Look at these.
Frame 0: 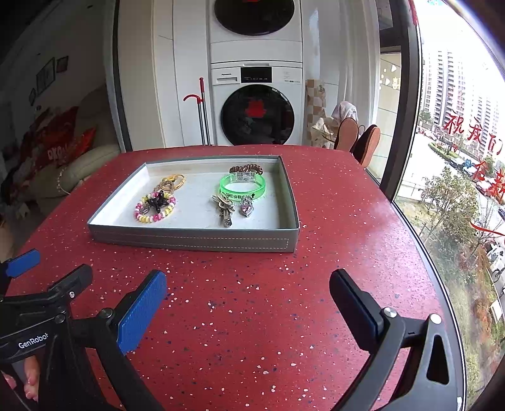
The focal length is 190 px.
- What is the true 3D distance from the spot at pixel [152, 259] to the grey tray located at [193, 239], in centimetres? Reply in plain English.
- As the crow flies, the spot at pixel [152, 259] to the grey tray located at [193, 239] is 6.2 cm.
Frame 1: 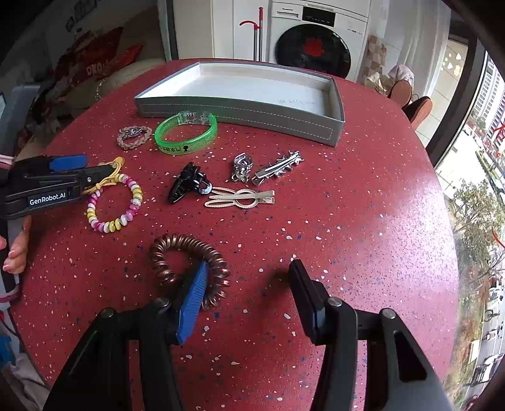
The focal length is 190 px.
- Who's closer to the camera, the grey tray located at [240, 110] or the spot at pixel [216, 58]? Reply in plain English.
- Between the grey tray located at [240, 110] and the spot at pixel [216, 58], the lens is nearest to the grey tray located at [240, 110].
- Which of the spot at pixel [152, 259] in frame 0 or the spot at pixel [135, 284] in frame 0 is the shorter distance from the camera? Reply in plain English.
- Between the spot at pixel [152, 259] in frame 0 and the spot at pixel [135, 284] in frame 0, the one that comes first in depth is the spot at pixel [135, 284] in frame 0.
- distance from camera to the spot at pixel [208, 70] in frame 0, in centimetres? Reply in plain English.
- The range from the camera to the spot at pixel [208, 70] in frame 0 is 99.9 cm.
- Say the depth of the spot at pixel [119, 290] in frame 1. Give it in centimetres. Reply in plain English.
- The estimated depth of the spot at pixel [119, 290] in frame 1 from the camera is 11.5 cm.
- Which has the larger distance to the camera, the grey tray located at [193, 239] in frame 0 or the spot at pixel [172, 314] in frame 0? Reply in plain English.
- Of the two, the grey tray located at [193, 239] in frame 0 and the spot at pixel [172, 314] in frame 0, the farther is the grey tray located at [193, 239] in frame 0.
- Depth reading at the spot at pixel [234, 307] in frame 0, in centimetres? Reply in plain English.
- As far as I can tell, the spot at pixel [234, 307] in frame 0 is 16.8 cm from the camera.
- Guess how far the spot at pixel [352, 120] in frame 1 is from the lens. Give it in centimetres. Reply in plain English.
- The depth of the spot at pixel [352, 120] in frame 1 is 24.9 cm.
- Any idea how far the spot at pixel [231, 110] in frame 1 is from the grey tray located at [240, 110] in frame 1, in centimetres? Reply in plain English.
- As the crow flies, the spot at pixel [231, 110] in frame 1 to the grey tray located at [240, 110] in frame 1 is 1.1 cm.
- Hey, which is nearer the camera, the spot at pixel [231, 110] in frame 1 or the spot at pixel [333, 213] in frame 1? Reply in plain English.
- Between the spot at pixel [231, 110] in frame 1 and the spot at pixel [333, 213] in frame 1, the one more in the foreground is the spot at pixel [333, 213] in frame 1.
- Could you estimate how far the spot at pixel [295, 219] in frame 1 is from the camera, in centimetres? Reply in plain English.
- The camera depth at the spot at pixel [295, 219] in frame 1 is 15.0 cm.
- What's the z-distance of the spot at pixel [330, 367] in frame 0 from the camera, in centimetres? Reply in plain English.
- The spot at pixel [330, 367] in frame 0 is at a depth of 11.3 cm.
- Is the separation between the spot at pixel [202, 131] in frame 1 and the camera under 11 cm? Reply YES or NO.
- NO
